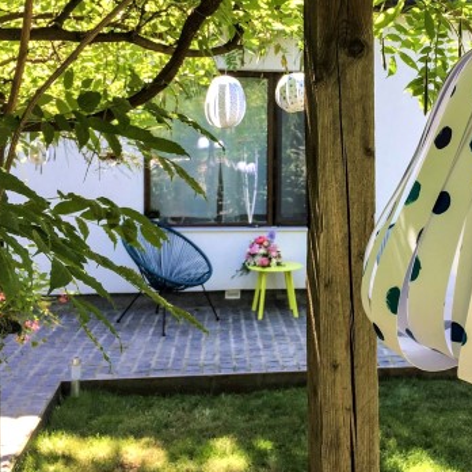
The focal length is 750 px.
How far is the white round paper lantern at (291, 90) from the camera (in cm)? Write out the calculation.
Opposite edges: (290, 72), (290, 113)
Physical size ≈ 29.7 cm
Apparent size = 113 - 72 = 41 px
Depth = focal length * physical size / apparent size = 750 * 29.7 / 41 = 543.3 cm
